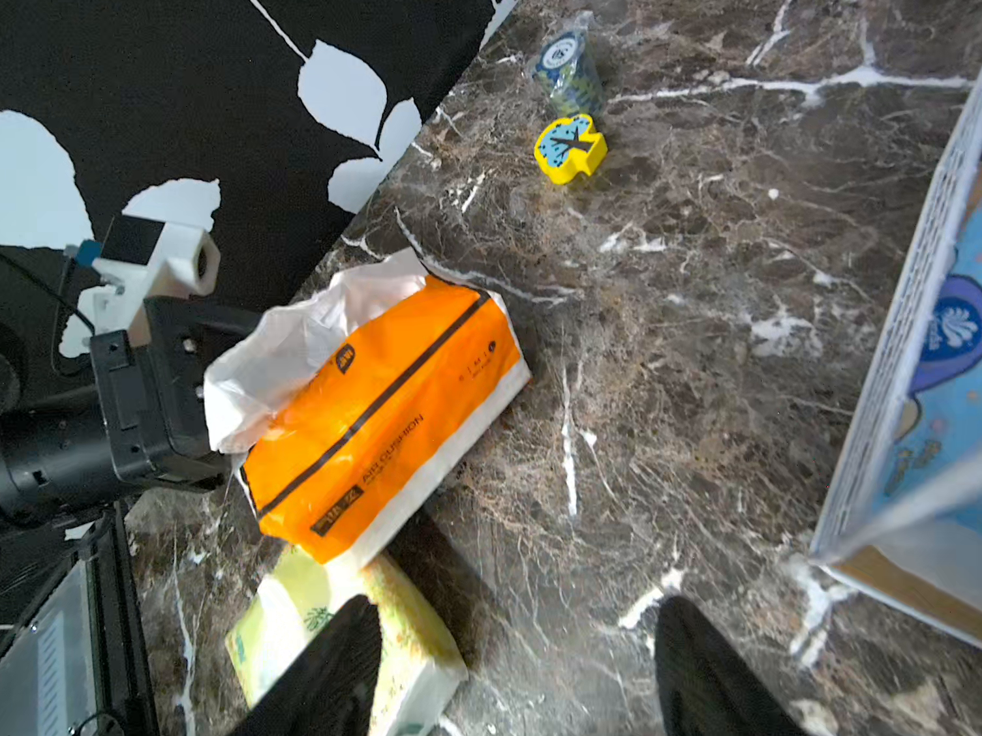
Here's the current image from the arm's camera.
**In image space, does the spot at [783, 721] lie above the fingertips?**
no

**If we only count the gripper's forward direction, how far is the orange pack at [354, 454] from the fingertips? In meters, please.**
0.104 meters

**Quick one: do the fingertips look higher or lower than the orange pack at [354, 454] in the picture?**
lower

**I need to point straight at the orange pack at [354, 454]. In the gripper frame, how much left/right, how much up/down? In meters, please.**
left: 0.075 meters / down: 0.040 meters

